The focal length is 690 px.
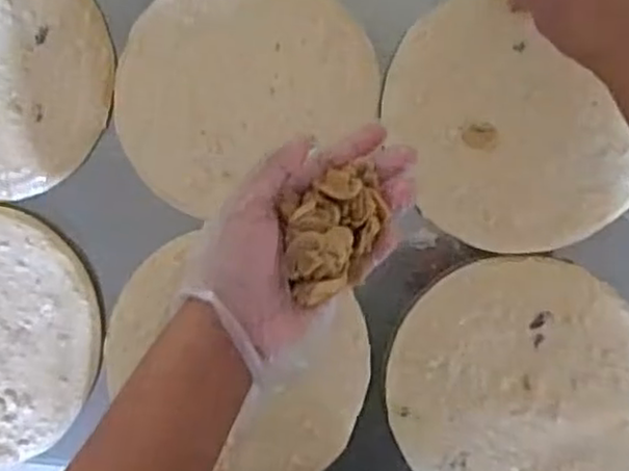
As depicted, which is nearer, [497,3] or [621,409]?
[497,3]

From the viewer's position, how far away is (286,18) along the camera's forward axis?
20.43 inches

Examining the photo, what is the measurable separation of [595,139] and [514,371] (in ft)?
0.612

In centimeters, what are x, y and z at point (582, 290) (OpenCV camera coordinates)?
(20.2, 3.6, 56.8)

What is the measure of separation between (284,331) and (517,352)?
0.240 metres

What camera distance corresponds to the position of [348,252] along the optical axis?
402mm

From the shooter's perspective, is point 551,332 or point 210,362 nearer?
point 210,362

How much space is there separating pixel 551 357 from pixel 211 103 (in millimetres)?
325

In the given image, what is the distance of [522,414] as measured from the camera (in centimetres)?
57.5

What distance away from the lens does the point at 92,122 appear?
535 mm

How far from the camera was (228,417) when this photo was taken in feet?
1.294

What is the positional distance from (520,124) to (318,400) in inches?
10.34

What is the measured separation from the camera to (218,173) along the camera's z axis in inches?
21.18

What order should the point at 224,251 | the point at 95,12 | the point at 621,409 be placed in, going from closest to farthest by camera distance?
the point at 224,251, the point at 95,12, the point at 621,409

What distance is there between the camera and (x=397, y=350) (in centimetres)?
57.0

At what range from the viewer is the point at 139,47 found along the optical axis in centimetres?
51.9

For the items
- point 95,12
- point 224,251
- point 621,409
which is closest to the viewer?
point 224,251

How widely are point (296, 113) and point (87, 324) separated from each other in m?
0.237

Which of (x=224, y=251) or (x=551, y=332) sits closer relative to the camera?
(x=224, y=251)

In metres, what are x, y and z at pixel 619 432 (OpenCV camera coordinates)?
(0.224, 0.140, 0.580)

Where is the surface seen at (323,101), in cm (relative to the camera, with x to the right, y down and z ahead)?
(0.6, -10.6, 53.0)

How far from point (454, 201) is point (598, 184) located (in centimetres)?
10.5

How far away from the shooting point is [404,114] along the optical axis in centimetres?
53.7
